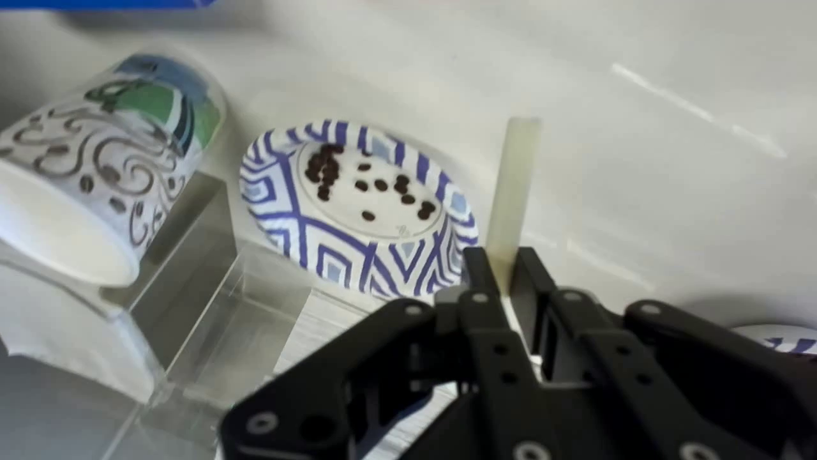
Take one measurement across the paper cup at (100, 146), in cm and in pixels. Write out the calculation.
Physical size ≈ 12.9 cm
Opposite edges: (37, 260), (153, 52)
Size in pixels = sqrt((153 - 37)^2 + (260 - 52)^2) = 238 px
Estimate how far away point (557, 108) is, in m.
0.23
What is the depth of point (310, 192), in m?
0.33
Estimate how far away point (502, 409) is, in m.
0.08
